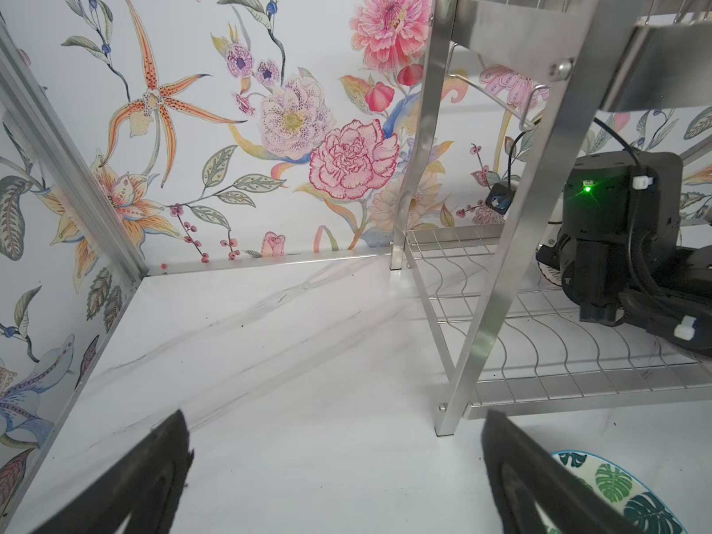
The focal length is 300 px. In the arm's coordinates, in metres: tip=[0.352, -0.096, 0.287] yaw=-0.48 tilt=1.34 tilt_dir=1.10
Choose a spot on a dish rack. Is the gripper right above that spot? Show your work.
Dish rack: pixel (671, 71)
Going straight down, the gripper lands: below the image
Error right in the image ≈ 0.145 m
Error up in the image ≈ 0.102 m
Image right, in the arm's axes = (cos(yaw), sin(yaw)) = (cos(-0.48), sin(-0.48)) = (0.887, -0.462)
Image up, in the arm's axes = (-sin(yaw), cos(yaw)) = (0.462, 0.887)
Move = error right * image right + error up * image up = 0.145 * (0.887, -0.462) + 0.102 * (0.462, 0.887) = (0.176, 0.023) m
Goal = tip + move = (0.352, -0.096) + (0.176, 0.023) = (0.528, -0.073) m
Distance to move = sqrt(0.176^2 + 0.023^2) = 0.177 m
Lined up (within 0.02 m)? 0.177 >= 0.02, so no
